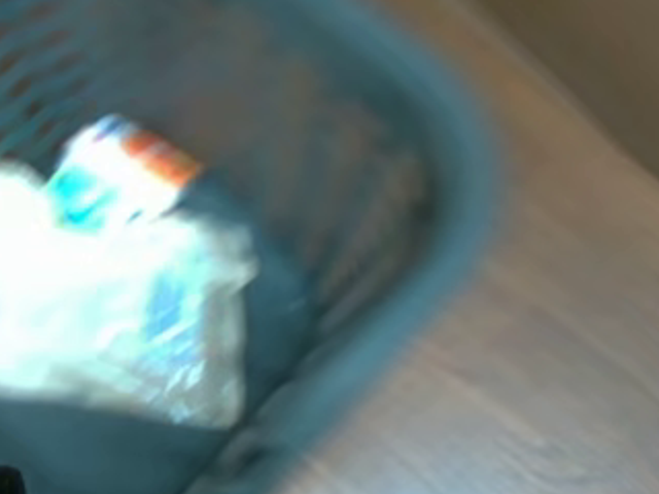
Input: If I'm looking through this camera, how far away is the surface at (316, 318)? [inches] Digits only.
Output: 19.1
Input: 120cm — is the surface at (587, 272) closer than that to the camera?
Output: Yep
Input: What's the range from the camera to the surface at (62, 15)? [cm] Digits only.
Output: 40.6
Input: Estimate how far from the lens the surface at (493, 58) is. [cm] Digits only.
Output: 61.5
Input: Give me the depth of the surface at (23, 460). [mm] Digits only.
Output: 440
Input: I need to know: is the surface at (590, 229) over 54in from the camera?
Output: Nope
